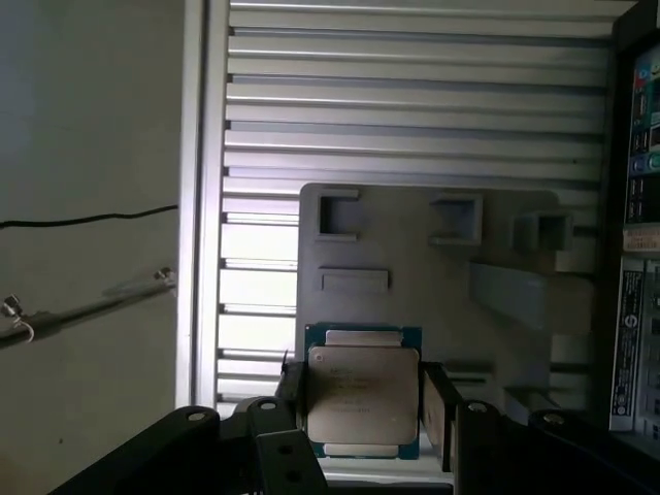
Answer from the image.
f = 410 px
<question>If you measured straight from the silvery cpu at pixel (x=363, y=394) to the surface at (x=268, y=51) with a ruler, what would you get? (Unit: centimeters) Return JSON.</question>
<answer>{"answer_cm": 30.2}</answer>
<question>the surface at (x=230, y=178) or the silvery cpu at pixel (x=363, y=394) nearer to camera
Return JSON.</question>
<answer>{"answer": "silvery cpu at pixel (x=363, y=394)"}</answer>
<question>How far is the surface at (x=268, y=51) from me, looking through this camera? (Unit: centimeters) Return JSON.</question>
<answer>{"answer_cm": 34.5}</answer>
<question>Give me the difference in range between the surface at (x=614, y=368) and the surface at (x=351, y=442), the first being farther. (Unit: centimeters) Return JSON.</question>
<answer>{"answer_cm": 17.2}</answer>
<question>How far is the surface at (x=468, y=239) from where the picture was taken? (Unit: centimeters) Return JSON.</question>
<answer>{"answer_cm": 30.5}</answer>
<question>80 centimetres: is the surface at (x=208, y=355) farther than that from the camera? Return JSON.</question>
<answer>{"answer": false}</answer>
